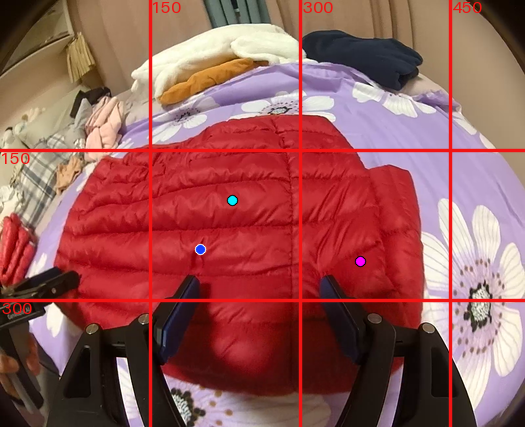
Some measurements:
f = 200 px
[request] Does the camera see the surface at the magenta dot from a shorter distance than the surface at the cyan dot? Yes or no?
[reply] yes
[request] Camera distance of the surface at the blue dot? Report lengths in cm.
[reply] about 13.0 cm
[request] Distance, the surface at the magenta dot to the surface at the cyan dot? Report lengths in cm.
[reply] about 9.2 cm
